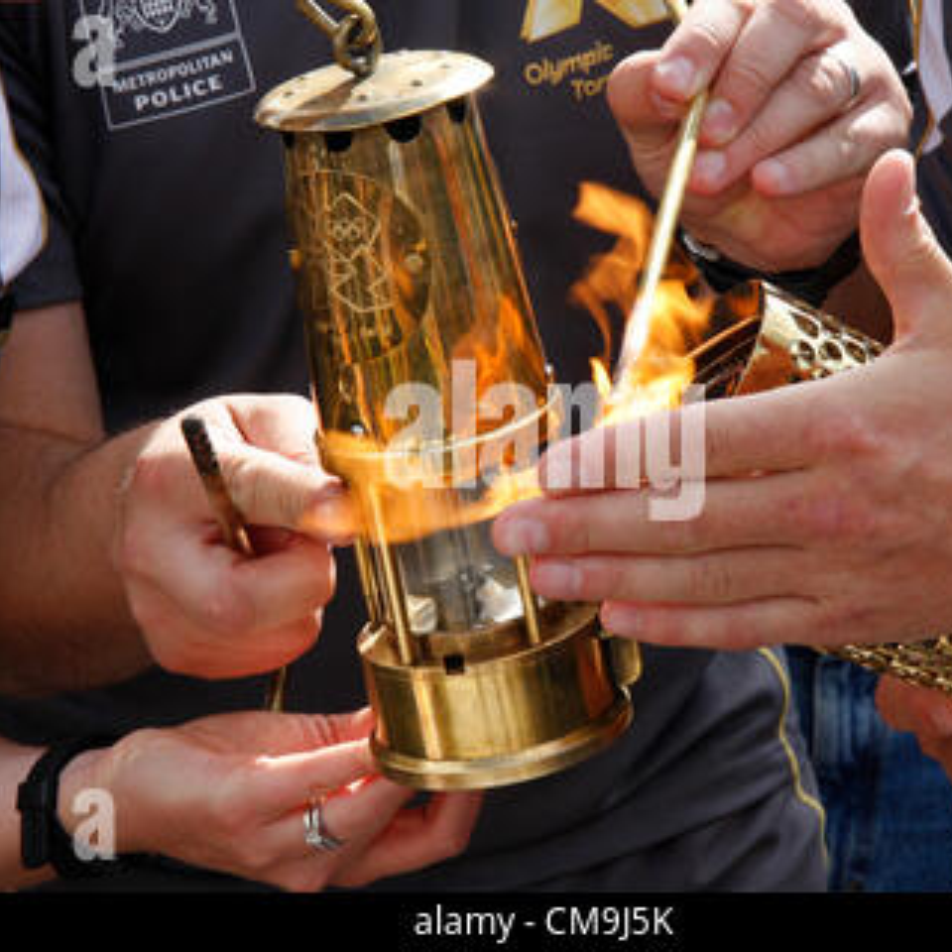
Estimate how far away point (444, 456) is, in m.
1.339
